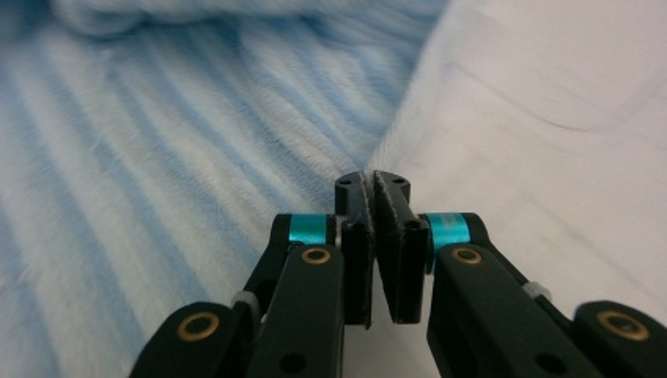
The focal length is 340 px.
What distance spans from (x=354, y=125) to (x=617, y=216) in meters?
0.115

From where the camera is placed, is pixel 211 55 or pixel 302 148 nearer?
pixel 302 148

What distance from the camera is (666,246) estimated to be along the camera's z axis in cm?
12.8

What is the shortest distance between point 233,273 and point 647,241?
159 millimetres

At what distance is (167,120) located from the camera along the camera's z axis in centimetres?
17.4

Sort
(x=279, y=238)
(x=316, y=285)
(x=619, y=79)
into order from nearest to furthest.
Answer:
(x=316, y=285) < (x=279, y=238) < (x=619, y=79)

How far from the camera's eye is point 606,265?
0.417 feet

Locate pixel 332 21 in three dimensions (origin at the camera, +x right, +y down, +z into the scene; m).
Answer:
(0.000, -0.091, 0.185)

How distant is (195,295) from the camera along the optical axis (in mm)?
127

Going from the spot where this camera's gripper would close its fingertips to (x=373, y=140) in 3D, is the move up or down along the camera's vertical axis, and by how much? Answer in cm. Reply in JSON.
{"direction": "up", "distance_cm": 2.8}

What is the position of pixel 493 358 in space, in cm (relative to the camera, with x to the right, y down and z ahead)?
(2.3, 2.4, 4.8)

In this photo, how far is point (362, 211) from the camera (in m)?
0.086

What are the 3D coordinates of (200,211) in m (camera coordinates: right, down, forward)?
(-0.057, 0.010, 0.148)

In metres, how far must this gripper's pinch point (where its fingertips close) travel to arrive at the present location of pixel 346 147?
0.051

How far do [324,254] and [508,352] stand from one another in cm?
3.6

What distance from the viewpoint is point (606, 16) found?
193 millimetres

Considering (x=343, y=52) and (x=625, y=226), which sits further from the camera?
(x=343, y=52)

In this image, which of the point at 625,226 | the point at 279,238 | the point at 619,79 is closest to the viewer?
the point at 279,238

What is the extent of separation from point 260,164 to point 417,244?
103 millimetres

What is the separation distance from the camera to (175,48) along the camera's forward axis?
0.644ft

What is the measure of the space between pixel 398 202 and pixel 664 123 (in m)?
0.155

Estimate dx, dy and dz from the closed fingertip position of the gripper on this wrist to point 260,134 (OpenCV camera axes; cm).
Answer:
(-4.4, -3.3, 5.4)

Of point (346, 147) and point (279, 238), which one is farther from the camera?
point (346, 147)

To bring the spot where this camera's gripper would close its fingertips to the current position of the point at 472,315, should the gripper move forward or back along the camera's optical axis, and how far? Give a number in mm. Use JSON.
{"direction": "back", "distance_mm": 59}

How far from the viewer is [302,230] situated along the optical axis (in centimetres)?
8.3

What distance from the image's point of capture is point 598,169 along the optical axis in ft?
0.480

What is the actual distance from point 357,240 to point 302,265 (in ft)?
0.058
